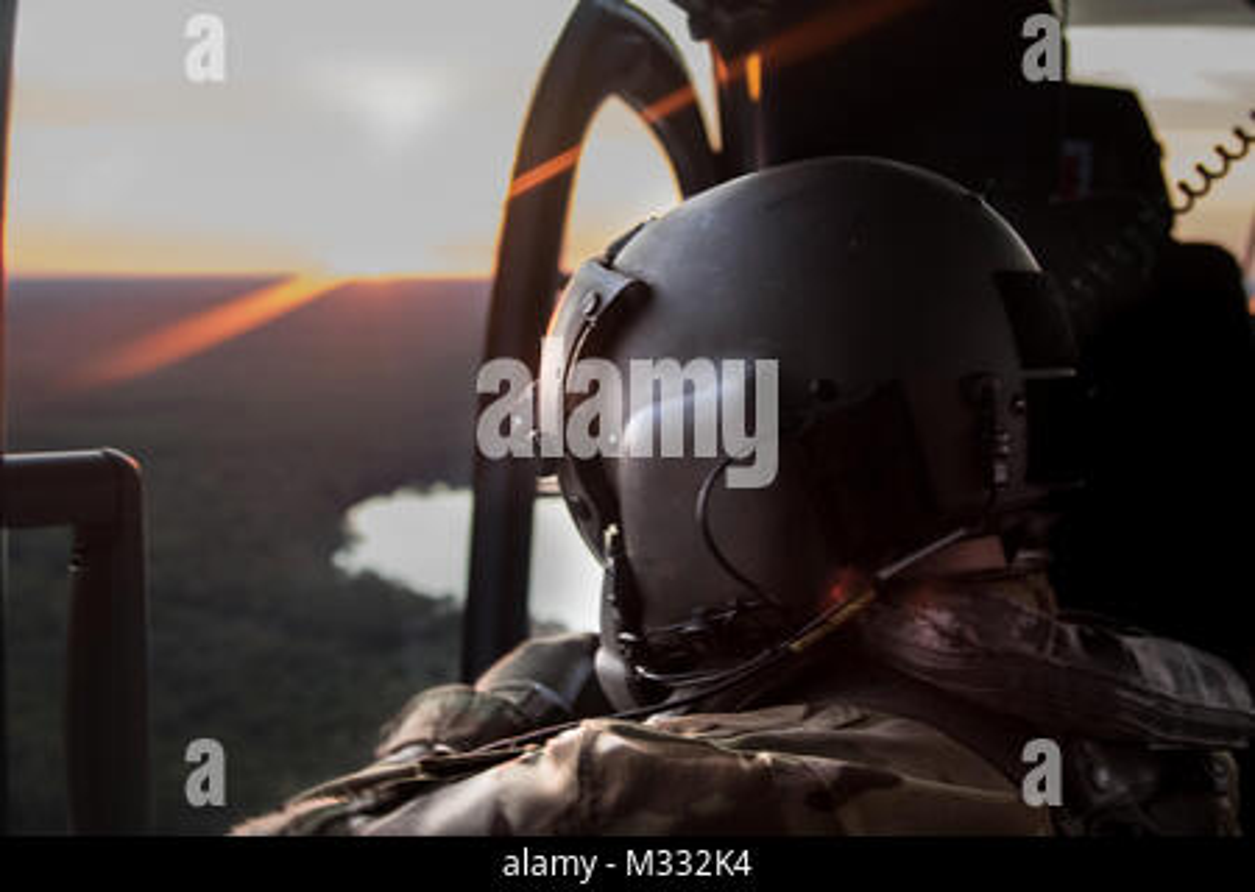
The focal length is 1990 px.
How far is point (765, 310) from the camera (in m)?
0.98
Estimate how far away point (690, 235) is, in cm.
102.5
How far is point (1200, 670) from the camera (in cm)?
96.6
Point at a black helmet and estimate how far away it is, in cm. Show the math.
Position in the image: (852, 405)
Endpoints: (601, 673), (985, 204)
Apparent size = √((985 - 601)² + (673 - 204)²) = 606 px
Physical size ≈ 30.0 cm
Depth = focal length · physical size / apparent size = 1990 · 30.0 / 606 = 98.5 cm
